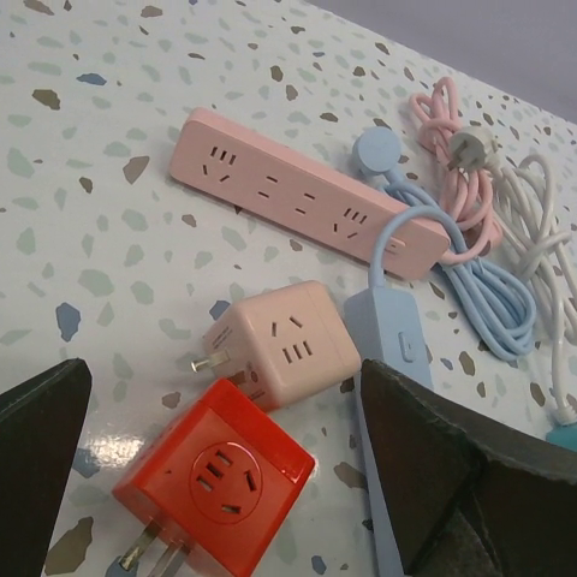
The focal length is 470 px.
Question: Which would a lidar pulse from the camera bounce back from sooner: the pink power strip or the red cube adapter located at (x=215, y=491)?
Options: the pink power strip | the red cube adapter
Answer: the red cube adapter

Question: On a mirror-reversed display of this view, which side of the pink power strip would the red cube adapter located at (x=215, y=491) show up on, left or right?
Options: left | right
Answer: right

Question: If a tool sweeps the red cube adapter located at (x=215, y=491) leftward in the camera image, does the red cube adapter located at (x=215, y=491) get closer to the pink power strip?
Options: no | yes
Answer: no

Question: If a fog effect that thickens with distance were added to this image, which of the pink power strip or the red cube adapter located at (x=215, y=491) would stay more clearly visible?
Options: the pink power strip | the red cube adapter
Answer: the red cube adapter

